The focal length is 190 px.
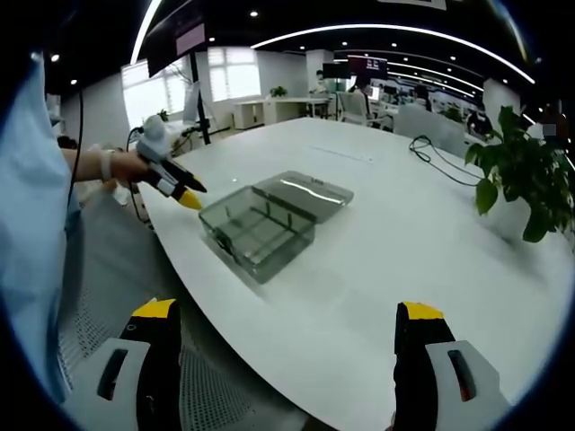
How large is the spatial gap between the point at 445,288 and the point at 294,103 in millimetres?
4275

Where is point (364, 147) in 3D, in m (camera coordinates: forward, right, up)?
(0.658, 0.294, 0.280)

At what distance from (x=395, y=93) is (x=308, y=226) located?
6447mm

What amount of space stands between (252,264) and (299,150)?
52.3cm

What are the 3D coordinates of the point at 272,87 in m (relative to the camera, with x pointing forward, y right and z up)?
(4.591, -0.458, 3.886)

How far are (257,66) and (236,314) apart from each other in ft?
19.304

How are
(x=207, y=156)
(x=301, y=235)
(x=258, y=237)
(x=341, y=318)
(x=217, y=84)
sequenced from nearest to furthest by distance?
(x=341, y=318)
(x=301, y=235)
(x=258, y=237)
(x=207, y=156)
(x=217, y=84)

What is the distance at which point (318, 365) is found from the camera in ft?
0.494

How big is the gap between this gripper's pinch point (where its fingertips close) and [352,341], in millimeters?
105

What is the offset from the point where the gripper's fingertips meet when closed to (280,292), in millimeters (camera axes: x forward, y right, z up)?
(101, -13, -28)

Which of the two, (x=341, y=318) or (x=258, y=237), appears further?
(x=258, y=237)

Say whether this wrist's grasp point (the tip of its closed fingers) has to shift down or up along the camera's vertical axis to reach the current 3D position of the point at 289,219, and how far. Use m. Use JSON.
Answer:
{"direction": "up", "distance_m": 0.063}

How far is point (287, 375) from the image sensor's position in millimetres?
144

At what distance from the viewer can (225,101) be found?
4.073 metres

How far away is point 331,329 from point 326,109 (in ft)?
14.681

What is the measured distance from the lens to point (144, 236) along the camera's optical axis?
0.293 m

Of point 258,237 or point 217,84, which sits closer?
point 258,237

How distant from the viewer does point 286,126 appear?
100.4cm

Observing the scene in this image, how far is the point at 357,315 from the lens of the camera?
192mm

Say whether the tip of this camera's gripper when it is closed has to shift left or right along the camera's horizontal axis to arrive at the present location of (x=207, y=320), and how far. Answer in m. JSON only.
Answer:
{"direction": "left", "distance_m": 0.108}

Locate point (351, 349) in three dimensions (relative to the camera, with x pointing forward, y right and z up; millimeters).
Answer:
(160, 67, -138)

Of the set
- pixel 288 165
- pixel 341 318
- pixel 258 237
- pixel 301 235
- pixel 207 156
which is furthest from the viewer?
pixel 207 156

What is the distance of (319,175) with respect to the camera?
0.468 m

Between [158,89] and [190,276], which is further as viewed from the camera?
[158,89]

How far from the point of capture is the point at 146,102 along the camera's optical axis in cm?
282.7

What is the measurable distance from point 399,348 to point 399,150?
789 mm

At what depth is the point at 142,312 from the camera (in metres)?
0.073
